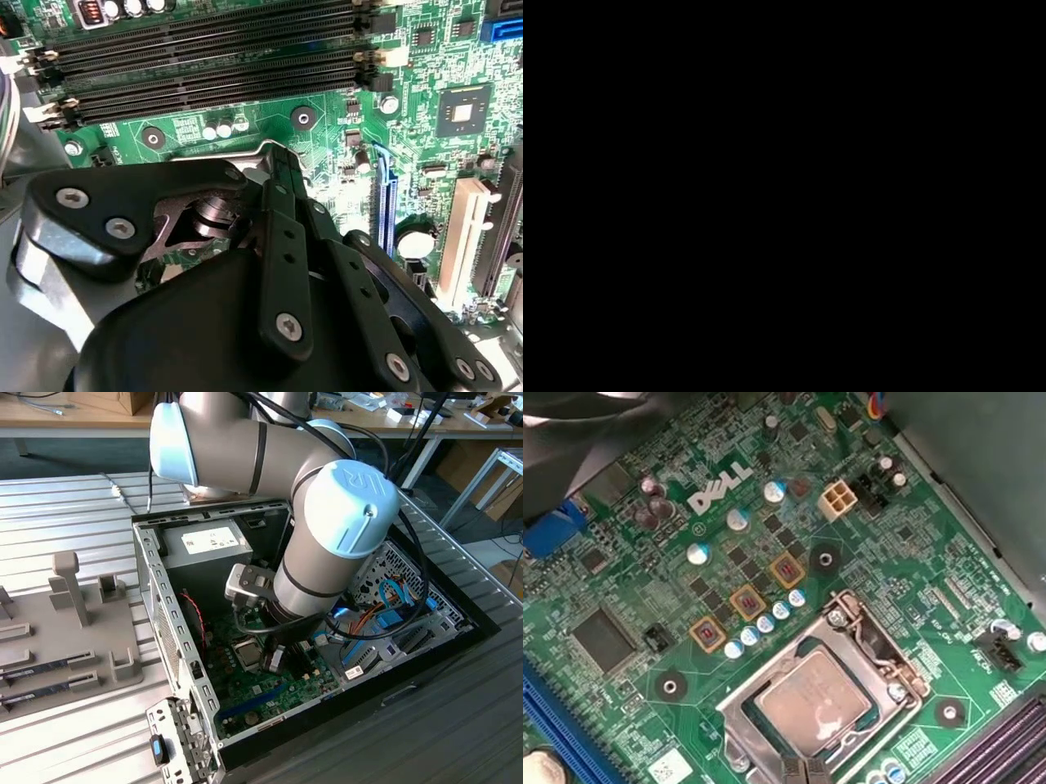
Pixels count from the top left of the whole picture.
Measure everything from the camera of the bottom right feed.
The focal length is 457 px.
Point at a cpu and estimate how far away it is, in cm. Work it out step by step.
Location: (815, 707)
Edges: (780, 732), (848, 674)
Size in pixels = sqrt((848 - 780)**2 + (732 - 674)**2) = 89 px
Real size ~ 3.2 cm
Distance from the camera = focal length * real size / size in pixels = 457 * 3.2 / 89 = 16.4 cm
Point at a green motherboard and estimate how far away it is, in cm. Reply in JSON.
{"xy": [634, 581], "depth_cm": 16.5}
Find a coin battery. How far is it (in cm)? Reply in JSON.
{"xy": [539, 778], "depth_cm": 15.6}
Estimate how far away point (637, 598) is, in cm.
16.5
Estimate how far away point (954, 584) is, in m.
0.170
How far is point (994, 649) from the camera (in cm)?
15.9
